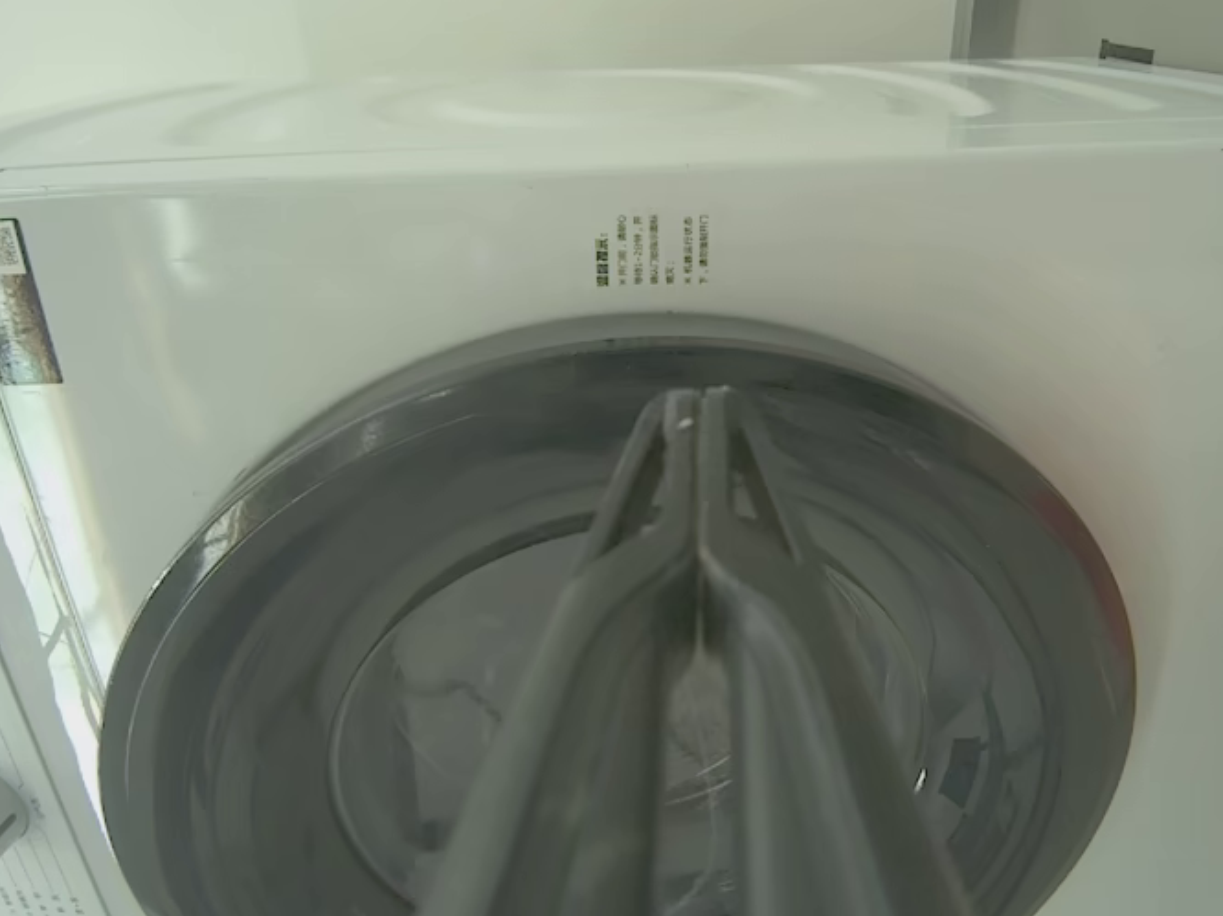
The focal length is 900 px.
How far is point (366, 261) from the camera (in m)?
0.359
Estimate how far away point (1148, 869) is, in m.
0.584
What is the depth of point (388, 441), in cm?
37.2
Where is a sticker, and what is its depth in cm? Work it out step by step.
Position in the image: (652, 248)
Edge pixels: (592, 249), (711, 249)
Span in the image = 711 − 592 = 119 px
Physical span ≈ 4.9 cm
Depth = focal length × physical span / span in the image = 900 × 4.9 / 119 = 37.1 cm
